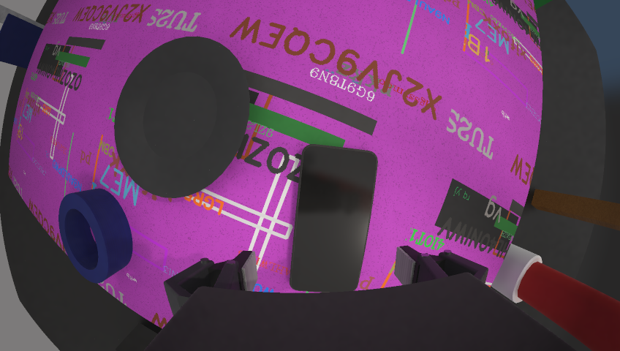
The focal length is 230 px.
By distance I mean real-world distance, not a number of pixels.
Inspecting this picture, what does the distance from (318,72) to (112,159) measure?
260mm

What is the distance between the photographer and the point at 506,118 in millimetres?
215

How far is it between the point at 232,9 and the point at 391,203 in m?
0.272

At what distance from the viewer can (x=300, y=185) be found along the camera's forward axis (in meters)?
0.202

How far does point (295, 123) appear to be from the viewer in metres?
0.205

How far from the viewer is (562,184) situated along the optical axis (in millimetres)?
1232

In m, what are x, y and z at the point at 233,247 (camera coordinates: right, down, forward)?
(-0.078, 0.073, 0.212)

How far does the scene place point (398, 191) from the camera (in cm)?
21.5

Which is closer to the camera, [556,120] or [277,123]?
[277,123]

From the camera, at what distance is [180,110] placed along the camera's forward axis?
195 mm

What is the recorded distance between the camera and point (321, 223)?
205 mm

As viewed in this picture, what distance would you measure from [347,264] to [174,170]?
0.641 ft

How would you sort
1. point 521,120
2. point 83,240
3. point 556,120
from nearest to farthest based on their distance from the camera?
point 83,240
point 521,120
point 556,120

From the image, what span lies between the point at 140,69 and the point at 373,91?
0.824 ft

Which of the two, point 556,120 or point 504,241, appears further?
point 556,120

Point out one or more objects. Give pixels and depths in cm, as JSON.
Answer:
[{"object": "phone", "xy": [332, 218], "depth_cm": 20.5}, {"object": "plate", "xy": [182, 116], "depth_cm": 19.6}]

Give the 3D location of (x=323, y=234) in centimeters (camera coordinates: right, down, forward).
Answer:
(1.3, 5.5, 20.6)

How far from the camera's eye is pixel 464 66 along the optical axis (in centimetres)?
20.7
